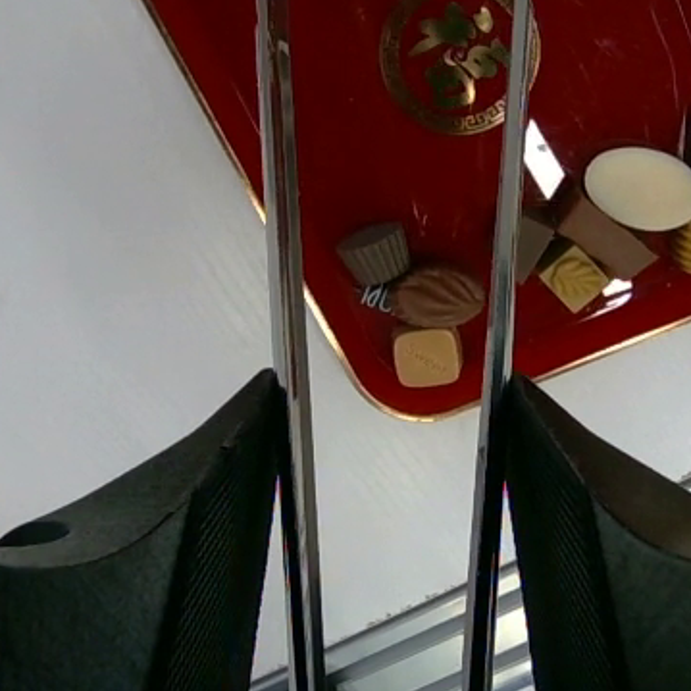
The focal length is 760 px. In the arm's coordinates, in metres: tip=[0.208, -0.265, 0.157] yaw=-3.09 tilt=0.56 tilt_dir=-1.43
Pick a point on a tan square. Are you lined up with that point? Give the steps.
Tan square: pixel (426, 355)
Where the gripper would land: (415, 232)
Offset right in the image: about 0.005 m
Offset up in the image: about -0.045 m
Image right, in the arm's axes = (cos(yaw), sin(yaw)) = (cos(-3.09), sin(-3.09)) = (-0.999, -0.052)
Image up, in the arm's axes = (-sin(yaw), cos(yaw)) = (0.052, -0.999)
Move = offset right * image right + offset up * image up = 0.005 * (-0.999, -0.052) + (-0.045) * (0.052, -0.999) = (-0.007, 0.045) m
New position = tip + move = (0.208, -0.265) + (-0.007, 0.045) = (0.201, -0.220) m
Length of the move = sqrt((-0.007)^2 + 0.045^2) = 0.046 m
Lined up (within 0.02 m)? 0.046 >= 0.02, so no
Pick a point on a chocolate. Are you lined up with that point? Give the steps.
Chocolate: pixel (437, 297)
Where the gripper would land: (415, 232)
Offset right in the image: about 0.009 m
Offset up in the image: about -0.019 m
Image right, in the arm's axes = (cos(yaw), sin(yaw)) = (cos(-3.09), sin(-3.09)) = (-0.999, -0.052)
Image up, in the arm's axes = (-sin(yaw), cos(yaw)) = (0.052, -0.999)
Move = offset right * image right + offset up * image up = 0.009 * (-0.999, -0.052) + (-0.019) * (0.052, -0.999) = (-0.010, 0.019) m
New position = tip + move = (0.208, -0.265) + (-0.010, 0.019) = (0.198, -0.246) m
Length of the move = sqrt((-0.010)^2 + 0.019^2) = 0.021 m
Lined up (within 0.02 m)? 0.021 >= 0.02, so no
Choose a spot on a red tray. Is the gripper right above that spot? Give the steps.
Red tray: pixel (639, 47)
Where the gripper would land: (415, 232)
Offset right in the image: about 0.077 m
Offset up in the image: about 0.066 m
Image right, in the arm's axes = (cos(yaw), sin(yaw)) = (cos(-3.09), sin(-3.09)) = (-0.999, -0.052)
Image up, in the arm's axes = (-sin(yaw), cos(yaw)) = (0.052, -0.999)
Move = offset right * image right + offset up * image up = 0.077 * (-0.999, -0.052) + 0.066 * (0.052, -0.999) = (-0.073, -0.070) m
New position = tip + move = (0.208, -0.265) + (-0.073, -0.070) = (0.135, -0.335) m
Length of the move = sqrt((-0.073)^2 + (-0.070)^2) = 0.101 m
Lined up (within 0.02 m)? 0.101 >= 0.02, so no
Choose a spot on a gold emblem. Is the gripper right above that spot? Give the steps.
Gold emblem: pixel (447, 29)
Where the gripper would land: (415, 232)
Offset right in the image: about 0.011 m
Offset up in the image: about 0.072 m
Image right, in the arm's axes = (cos(yaw), sin(yaw)) = (cos(-3.09), sin(-3.09)) = (-0.999, -0.052)
Image up, in the arm's axes = (-sin(yaw), cos(yaw)) = (0.052, -0.999)
Move = offset right * image right + offset up * image up = 0.011 * (-0.999, -0.052) + 0.072 * (0.052, -0.999) = (-0.007, -0.072) m
New position = tip + move = (0.208, -0.265) + (-0.007, -0.072) = (0.201, -0.337) m
Length of the move = sqrt((-0.007)^2 + (-0.072)^2) = 0.072 m
Lined up (within 0.02 m)? 0.072 >= 0.02, so no
